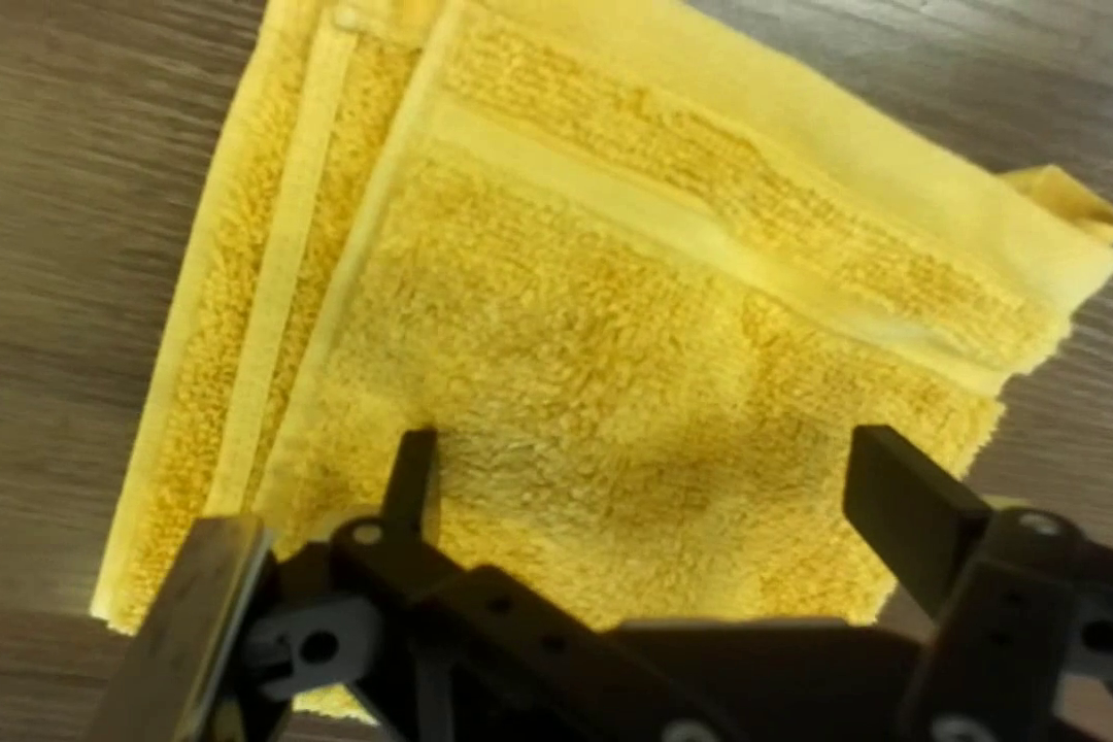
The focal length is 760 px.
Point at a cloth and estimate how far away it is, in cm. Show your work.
Location: (583, 308)
Opposite edges: (168, 316), (1073, 316)
Size in pixels = 1073 − 168 = 905 px
Actual size ≈ 19.1 cm
Distance from the camera = focal length × actual size ÷ size in pixels = 760 × 19.1 ÷ 905 = 16.0 cm
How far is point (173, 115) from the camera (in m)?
0.15
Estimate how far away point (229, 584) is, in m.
0.10
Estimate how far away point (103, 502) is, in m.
0.17
